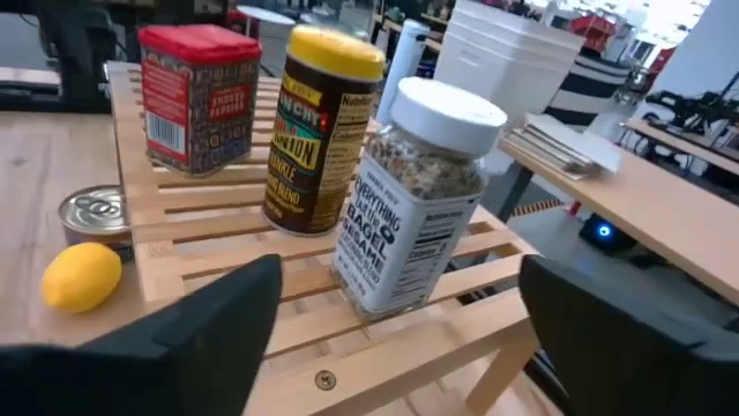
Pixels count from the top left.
[request] Depth estimate for the white-lidded jar at (417, 198), please. I need it in centimeters. Leave out the unit.
[reply] 14.0
[request] Depth estimate for point (295, 88), please. I need it in centimeters. Leave out the unit.
[reply] 18.0
[request] Depth estimate for point (94, 168), please. I need it in centimeters. Leave out the unit.
[reply] 48.7
